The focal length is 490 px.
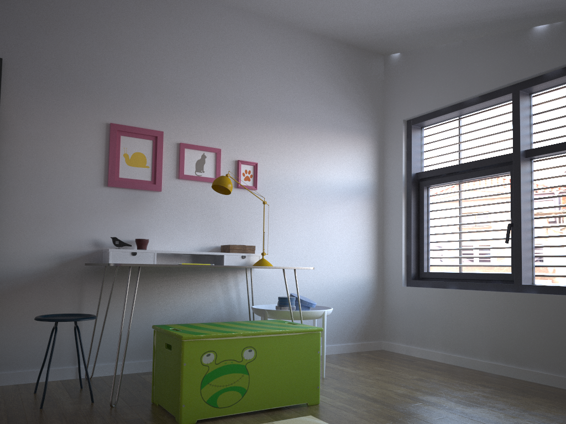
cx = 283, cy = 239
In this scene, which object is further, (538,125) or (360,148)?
(360,148)

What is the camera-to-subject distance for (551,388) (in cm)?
315

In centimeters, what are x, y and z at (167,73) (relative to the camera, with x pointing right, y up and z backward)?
(-85, 122, -361)

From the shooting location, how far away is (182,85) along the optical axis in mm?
3670

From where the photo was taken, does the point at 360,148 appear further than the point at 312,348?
Yes

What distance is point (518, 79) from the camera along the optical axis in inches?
139

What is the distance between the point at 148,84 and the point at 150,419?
91.8 inches

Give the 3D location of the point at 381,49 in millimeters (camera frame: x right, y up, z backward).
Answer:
(920, 1763, -4562)

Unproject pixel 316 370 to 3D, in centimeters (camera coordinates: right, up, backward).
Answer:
(19, -72, -267)

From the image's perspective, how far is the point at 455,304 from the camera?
3912 millimetres

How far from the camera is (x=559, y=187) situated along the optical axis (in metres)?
3.41

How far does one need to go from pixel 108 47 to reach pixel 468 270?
323 cm

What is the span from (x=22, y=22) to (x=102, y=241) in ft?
4.86

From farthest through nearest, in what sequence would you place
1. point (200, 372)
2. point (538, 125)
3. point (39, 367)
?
point (538, 125) → point (39, 367) → point (200, 372)

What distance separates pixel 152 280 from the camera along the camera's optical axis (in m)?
3.49

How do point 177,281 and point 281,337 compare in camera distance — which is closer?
point 281,337

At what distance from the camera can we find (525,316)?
11.2 feet

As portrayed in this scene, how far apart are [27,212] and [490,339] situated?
3.33 m

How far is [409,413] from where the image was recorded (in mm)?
2547

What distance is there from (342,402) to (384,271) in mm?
2073

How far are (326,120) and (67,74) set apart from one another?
83.8 inches

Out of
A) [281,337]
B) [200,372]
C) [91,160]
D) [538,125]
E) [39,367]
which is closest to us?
[200,372]

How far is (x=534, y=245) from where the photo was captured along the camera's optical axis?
140 inches
